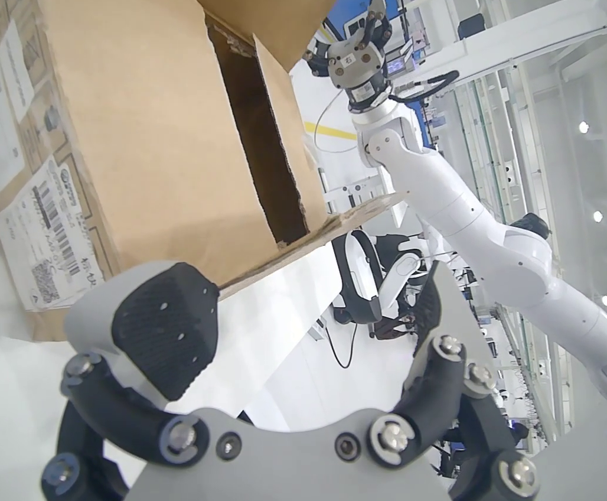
pixel [82, 166] observed depth:
12.8 cm
camera range to pixel [305, 368]:
177.1 cm
true distance pixel [378, 60] to pixel [466, 414]:
41.9 cm
deeper of pixel [378, 60] and pixel [519, 122]:
Pixel [519, 122]
estimated depth of pixel [576, 209]:
509.7 cm
pixel [466, 414] depth (from camera):
7.7 cm
camera depth of pixel [56, 308]:
17.3 cm
